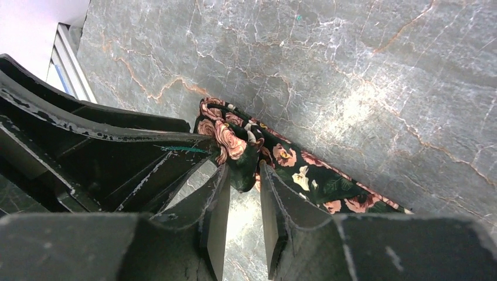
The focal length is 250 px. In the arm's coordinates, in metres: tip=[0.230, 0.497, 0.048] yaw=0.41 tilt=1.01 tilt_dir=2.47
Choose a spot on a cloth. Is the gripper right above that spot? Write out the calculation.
Cloth: at (251, 143)
Spot straight below the gripper: (251, 168)
Offset right in the picture ≈ -0.003 m
Offset up in the picture ≈ 0.014 m
Picture right, in the arm's axes = (cos(yaw), sin(yaw)) = (cos(0.41), sin(0.41)) = (0.917, 0.399)
Picture up, in the arm's axes = (-sin(yaw), cos(yaw)) = (-0.399, 0.917)
Move = offset right × picture right + offset up × picture up = -0.003 × (0.917, 0.399) + 0.014 × (-0.399, 0.917) = (-0.008, 0.012) m
New position = tip + move = (0.230, 0.497) + (-0.008, 0.012) = (0.222, 0.509) m
Distance to move = √((-0.008)² + 0.012²) = 0.014 m
Lined up (within 0.02 m)? 0.014 < 0.02, so yes
